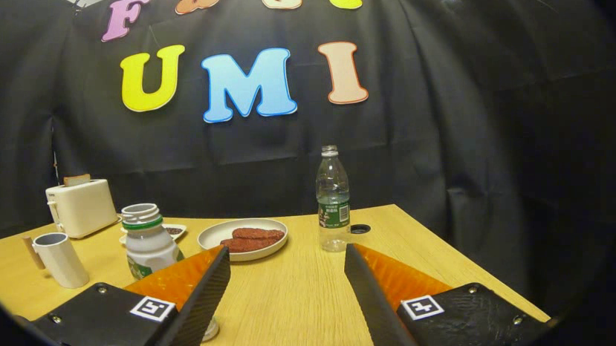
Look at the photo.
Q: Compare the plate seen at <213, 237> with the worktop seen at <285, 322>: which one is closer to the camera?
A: the worktop
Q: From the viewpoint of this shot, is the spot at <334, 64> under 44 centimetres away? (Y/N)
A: N
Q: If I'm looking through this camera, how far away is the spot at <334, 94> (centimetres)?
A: 84.0 centimetres
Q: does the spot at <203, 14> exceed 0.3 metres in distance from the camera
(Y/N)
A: Y
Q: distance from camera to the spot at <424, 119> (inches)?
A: 32.0 inches
